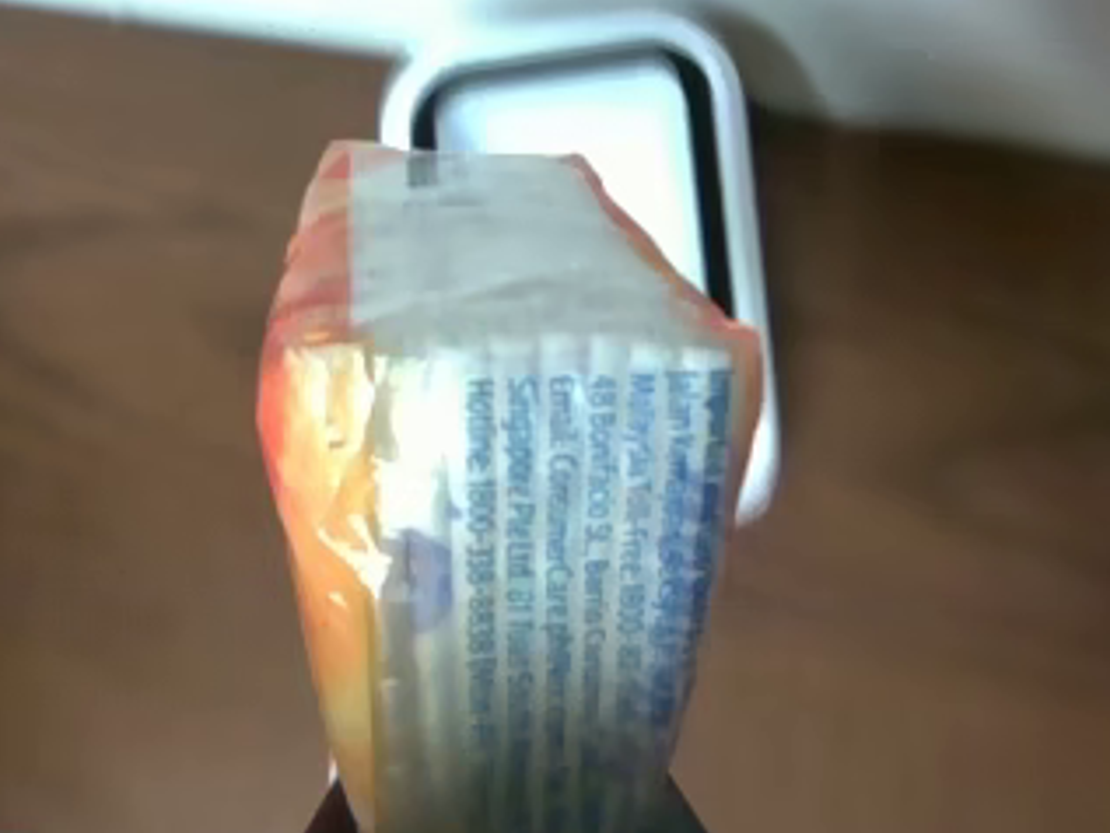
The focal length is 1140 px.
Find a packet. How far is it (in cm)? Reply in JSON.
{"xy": [505, 372], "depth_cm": 5.7}
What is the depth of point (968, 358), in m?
0.333
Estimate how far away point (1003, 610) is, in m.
0.315
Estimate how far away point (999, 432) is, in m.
0.327
